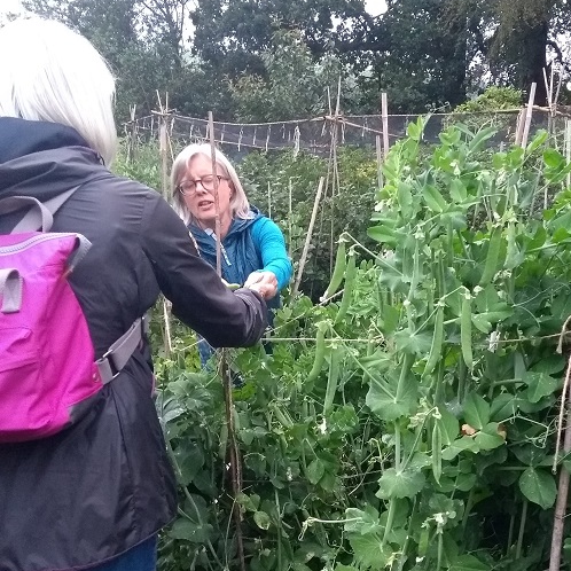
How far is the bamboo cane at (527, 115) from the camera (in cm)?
210.8
